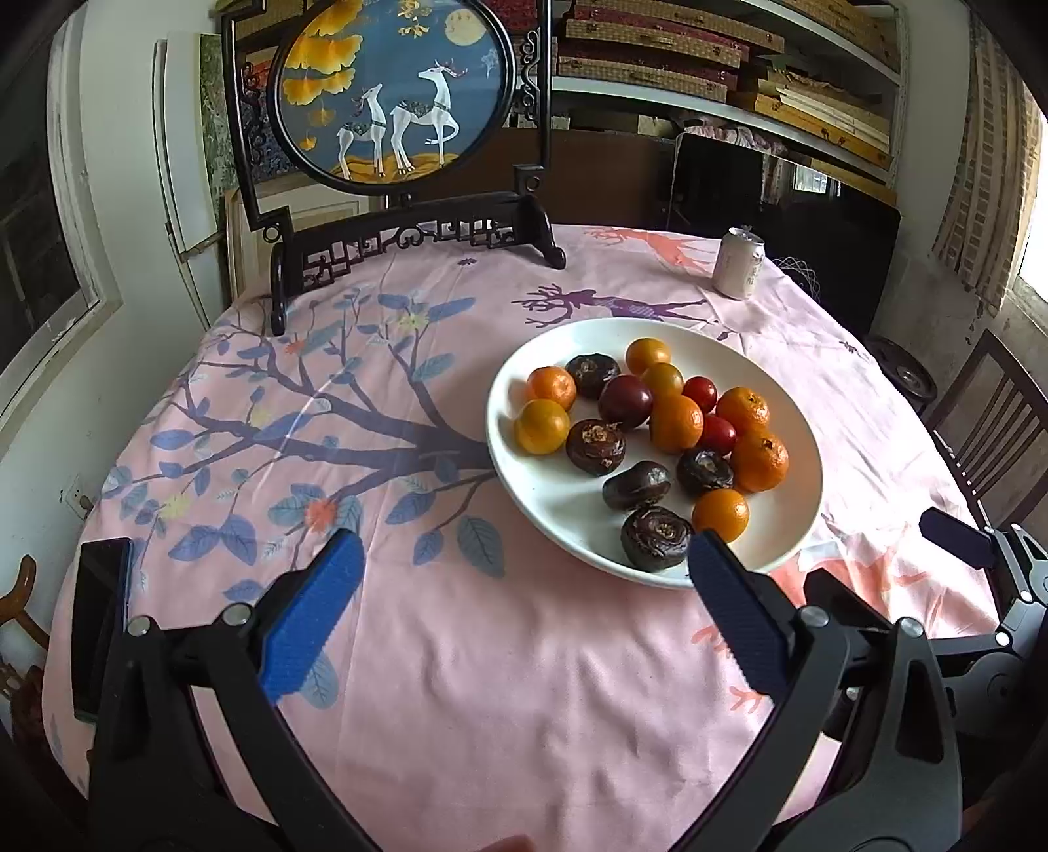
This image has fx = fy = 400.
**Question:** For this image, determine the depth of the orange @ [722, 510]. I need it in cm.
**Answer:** ~21.0 cm

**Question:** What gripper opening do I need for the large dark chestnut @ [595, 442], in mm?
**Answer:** ~40 mm

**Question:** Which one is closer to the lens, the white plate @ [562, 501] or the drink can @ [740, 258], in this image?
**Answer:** the white plate

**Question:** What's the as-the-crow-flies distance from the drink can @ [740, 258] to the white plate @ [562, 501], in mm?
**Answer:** ~423 mm

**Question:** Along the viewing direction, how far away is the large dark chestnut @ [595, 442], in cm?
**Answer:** ~25.9 cm

